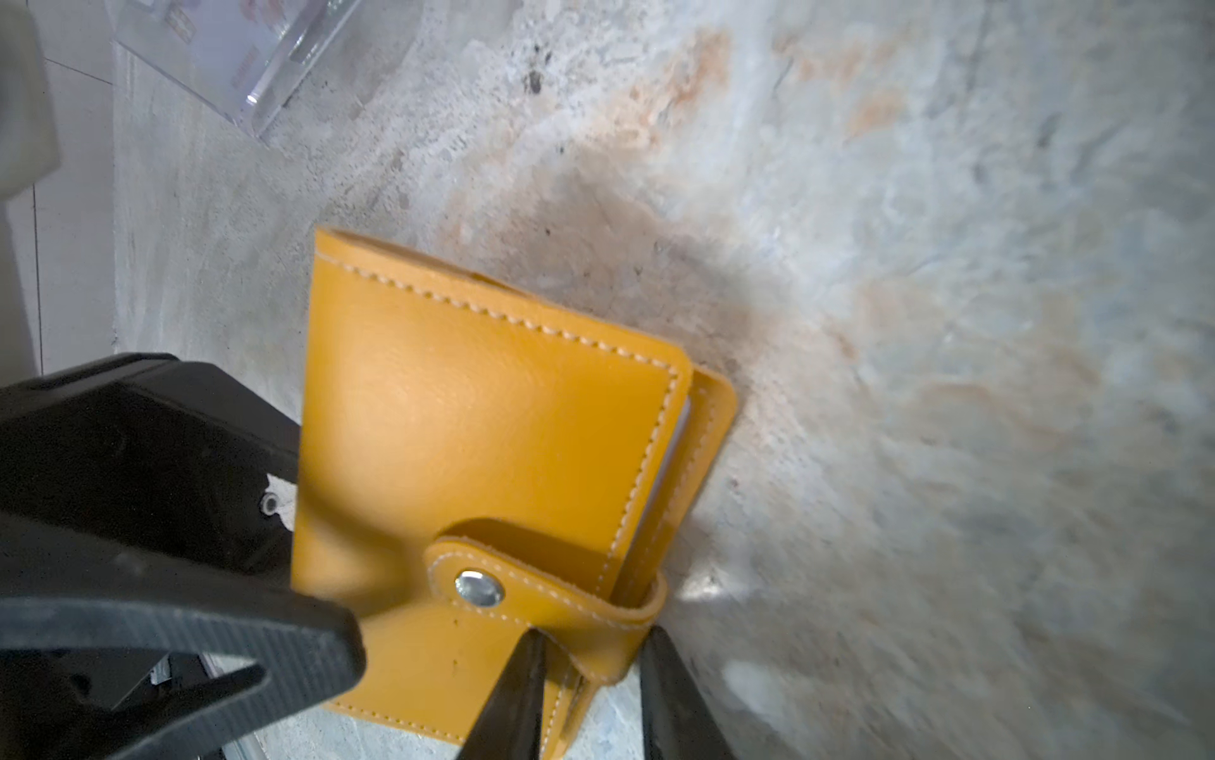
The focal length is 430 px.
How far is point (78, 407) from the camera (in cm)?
9.4
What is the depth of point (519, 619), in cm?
8.5
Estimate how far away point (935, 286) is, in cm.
6.6
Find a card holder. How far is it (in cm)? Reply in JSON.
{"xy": [512, 436], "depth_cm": 7.5}
